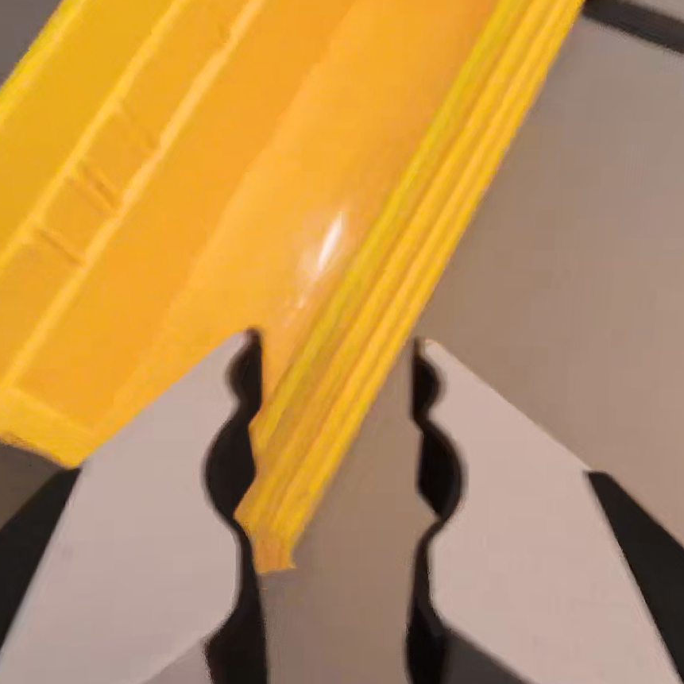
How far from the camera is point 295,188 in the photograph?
0.944ft

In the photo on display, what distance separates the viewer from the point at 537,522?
0.08 m

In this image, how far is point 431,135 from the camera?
0.17m

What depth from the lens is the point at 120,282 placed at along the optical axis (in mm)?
229

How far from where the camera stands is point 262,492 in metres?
0.16

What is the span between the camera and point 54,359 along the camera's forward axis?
8.35 inches

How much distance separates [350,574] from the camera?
0.29 metres

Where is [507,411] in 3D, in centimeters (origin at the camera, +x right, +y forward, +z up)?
(2.7, 10.6, -1.2)

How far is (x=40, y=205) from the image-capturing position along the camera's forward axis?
18.4 centimetres

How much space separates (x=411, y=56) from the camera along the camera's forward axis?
0.980ft
